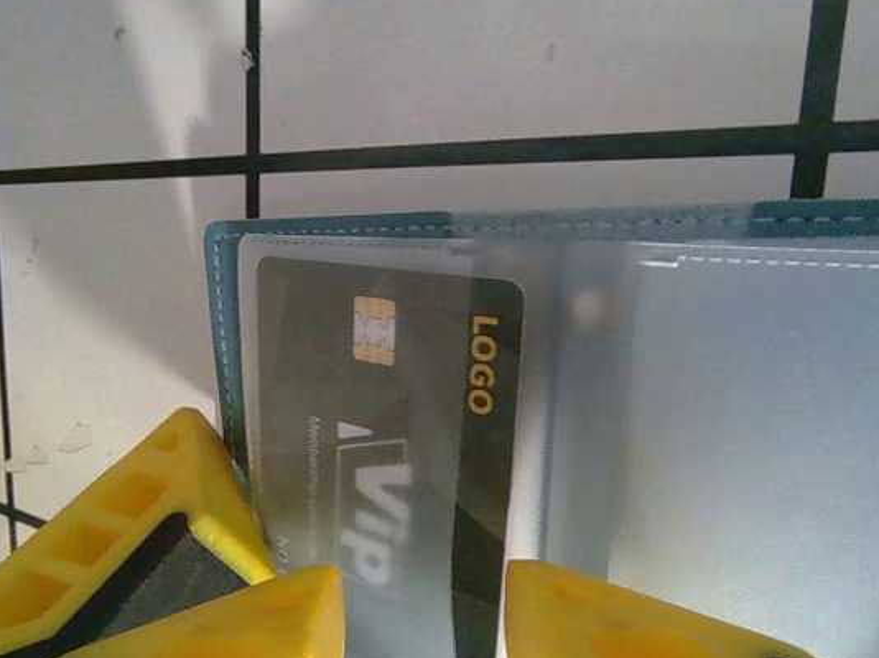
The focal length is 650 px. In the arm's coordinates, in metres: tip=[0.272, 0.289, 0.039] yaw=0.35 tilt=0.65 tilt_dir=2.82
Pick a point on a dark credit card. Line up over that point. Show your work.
Dark credit card: pixel (409, 400)
Spot straight below the gripper: (473, 557)
Gap right in the picture ≈ -0.011 m
Gap up in the picture ≈ 0.026 m
Picture right, in the arm's axes = (cos(yaw), sin(yaw)) = (cos(0.35), sin(0.35)) = (0.939, 0.343)
Picture up, in the arm's axes = (-sin(yaw), cos(yaw)) = (-0.343, 0.939)
Move = gap right × picture right + gap up × picture up = -0.011 × (0.939, 0.343) + 0.026 × (-0.343, 0.939) = (-0.019, 0.021) m
Target = tip + move = (0.272, 0.289) + (-0.019, 0.021) = (0.253, 0.310) m
Distance to move = √((-0.019)² + 0.021²) = 0.028 m
Lined up before the move (within 0.02 m)? 0.028 ≥ 0.02, so no
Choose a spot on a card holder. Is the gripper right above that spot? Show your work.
Card holder: pixel (738, 384)
Spot straight below the gripper: (473, 557)
Gap right in the picture ≈ 0.039 m
Gap up in the picture ≈ 0.031 m
Picture right, in the arm's axes = (cos(yaw), sin(yaw)) = (cos(0.35), sin(0.35)) = (0.939, 0.343)
Picture up, in the arm's axes = (-sin(yaw), cos(yaw)) = (-0.343, 0.939)
Move = gap right × picture right + gap up × picture up = 0.039 × (0.939, 0.343) + 0.031 × (-0.343, 0.939) = (0.026, 0.042) m
Target = tip + move = (0.272, 0.289) + (0.026, 0.042) = (0.298, 0.331) m
Distance to move = √(0.026² + 0.042²) = 0.049 m
Lined up (within 0.02 m)? 0.049 ≥ 0.02, so no
